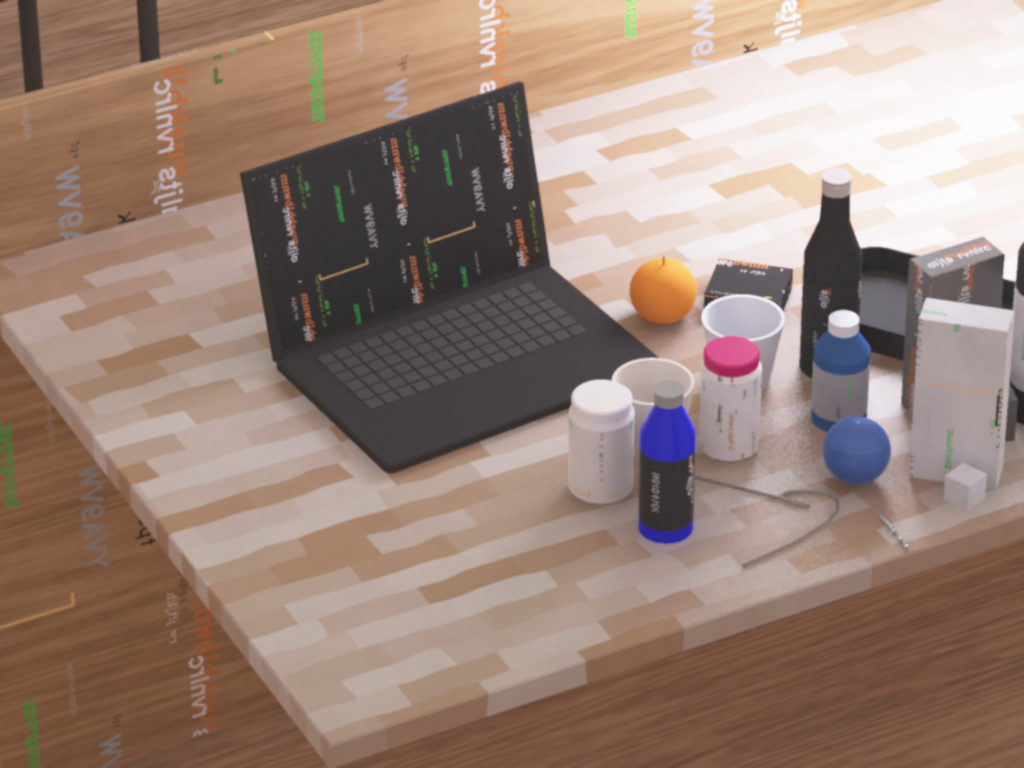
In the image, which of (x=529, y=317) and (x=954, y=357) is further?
(x=529, y=317)

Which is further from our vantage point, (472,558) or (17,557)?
(17,557)

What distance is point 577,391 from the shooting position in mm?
4133

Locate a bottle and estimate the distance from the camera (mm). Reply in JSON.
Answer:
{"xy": [829, 266], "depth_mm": 4265}

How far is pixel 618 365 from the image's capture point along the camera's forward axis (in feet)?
14.266

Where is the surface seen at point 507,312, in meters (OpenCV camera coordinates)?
(-0.005, -0.075, 4.431)

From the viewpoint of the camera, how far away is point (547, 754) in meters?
5.005

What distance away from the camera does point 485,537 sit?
4.125 meters

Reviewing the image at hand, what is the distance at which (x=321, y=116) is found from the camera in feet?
15.255

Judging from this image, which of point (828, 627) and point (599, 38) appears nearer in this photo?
point (599, 38)

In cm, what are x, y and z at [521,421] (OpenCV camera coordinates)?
(1.0, 3.8, 427.4)

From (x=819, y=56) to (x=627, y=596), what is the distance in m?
1.058

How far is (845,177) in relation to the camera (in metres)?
4.234

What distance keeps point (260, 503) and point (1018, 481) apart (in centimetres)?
75.5

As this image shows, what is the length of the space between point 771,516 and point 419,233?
1.717 ft

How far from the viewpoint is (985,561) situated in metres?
5.315

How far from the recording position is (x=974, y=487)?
4.150 meters

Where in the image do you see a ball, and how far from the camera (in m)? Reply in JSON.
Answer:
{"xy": [856, 450], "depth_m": 4.150}

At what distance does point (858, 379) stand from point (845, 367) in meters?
0.023
